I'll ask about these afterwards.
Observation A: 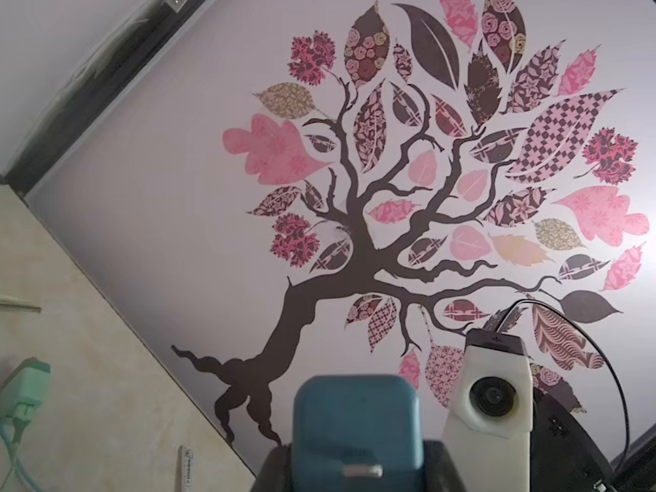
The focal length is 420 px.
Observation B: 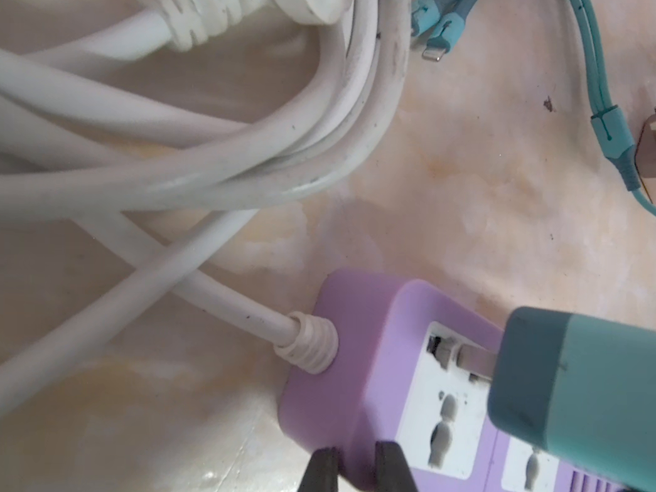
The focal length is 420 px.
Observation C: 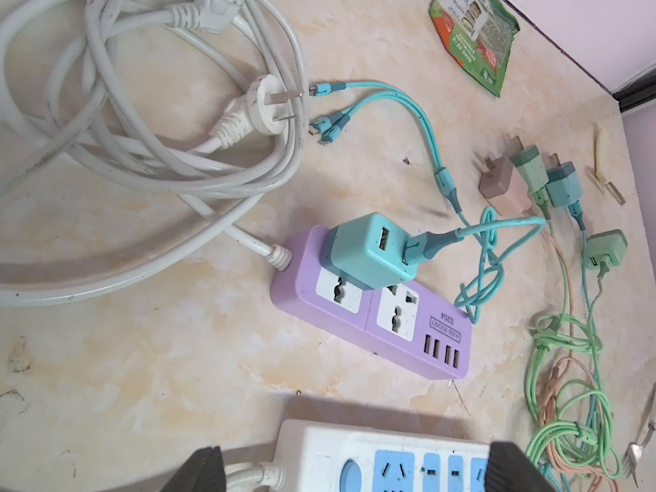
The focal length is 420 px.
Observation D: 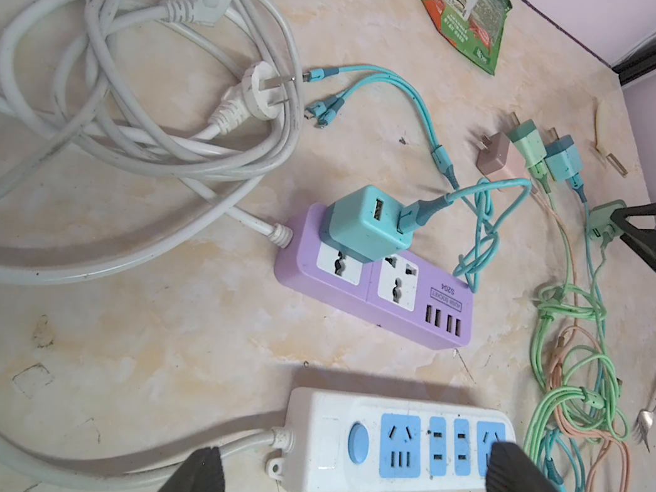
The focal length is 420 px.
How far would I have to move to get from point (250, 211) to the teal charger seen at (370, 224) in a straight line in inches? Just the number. 3.5
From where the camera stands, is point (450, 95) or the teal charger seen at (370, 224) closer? teal charger seen at (370, 224)
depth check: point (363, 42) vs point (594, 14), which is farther point (594, 14)
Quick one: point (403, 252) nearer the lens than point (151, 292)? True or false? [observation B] False
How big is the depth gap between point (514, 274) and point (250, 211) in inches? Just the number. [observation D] 5.7
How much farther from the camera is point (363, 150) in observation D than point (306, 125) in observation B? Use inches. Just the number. 10.5
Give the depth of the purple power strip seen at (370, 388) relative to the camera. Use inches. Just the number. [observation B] 3.8
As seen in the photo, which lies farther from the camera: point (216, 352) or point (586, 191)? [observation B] point (586, 191)
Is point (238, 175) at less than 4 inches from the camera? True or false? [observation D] False
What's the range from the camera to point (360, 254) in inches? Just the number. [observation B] 5.2
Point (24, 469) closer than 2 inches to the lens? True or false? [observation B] False
